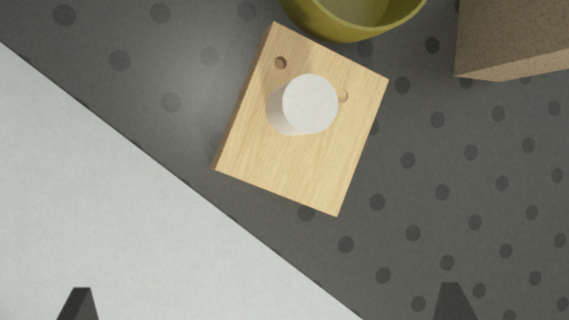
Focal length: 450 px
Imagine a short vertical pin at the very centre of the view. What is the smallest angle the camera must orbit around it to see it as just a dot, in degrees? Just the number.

17

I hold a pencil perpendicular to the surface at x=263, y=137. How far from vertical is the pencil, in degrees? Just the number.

0

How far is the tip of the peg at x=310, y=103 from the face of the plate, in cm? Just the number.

5.2

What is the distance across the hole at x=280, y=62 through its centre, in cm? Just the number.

1.2

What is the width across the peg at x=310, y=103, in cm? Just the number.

4.6

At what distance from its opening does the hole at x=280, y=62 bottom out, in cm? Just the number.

1.1

